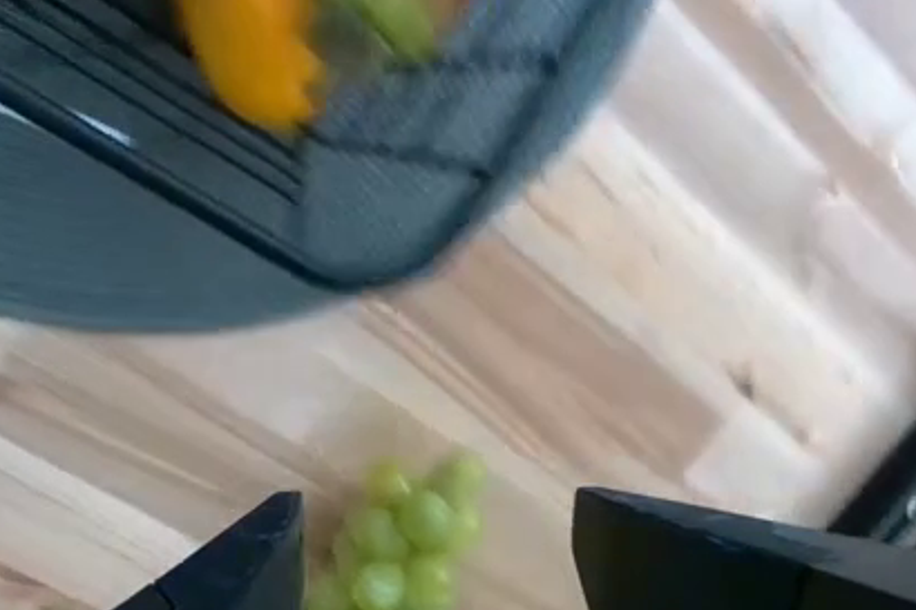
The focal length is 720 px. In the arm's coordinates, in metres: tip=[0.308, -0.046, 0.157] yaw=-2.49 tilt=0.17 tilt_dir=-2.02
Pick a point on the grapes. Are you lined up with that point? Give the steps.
Grapes: pixel (392, 606)
Going straight down, the gripper lands at: (334, 318)
Error right in the picture ~ 0.013 m
Error up in the picture ~ -0.089 m
Picture right, in the arm's axes = (cos(yaw), sin(yaw)) = (cos(-2.49), sin(-2.49)) = (-0.795, -0.606)
Picture up, in the arm's axes = (-sin(yaw), cos(yaw)) = (0.606, -0.795)
Move = error right * picture right + error up * picture up = 0.013 * (-0.795, -0.606) + (-0.089) * (0.606, -0.795) = (-0.064, 0.063) m
Goal = tip + move = (0.308, -0.046) + (-0.064, 0.063) = (0.244, 0.017) m
Length of the move = sqrt((-0.064)**2 + 0.063**2) = 0.090 m
Lined up (within 0.02 m)? 0.090 >= 0.02, so no
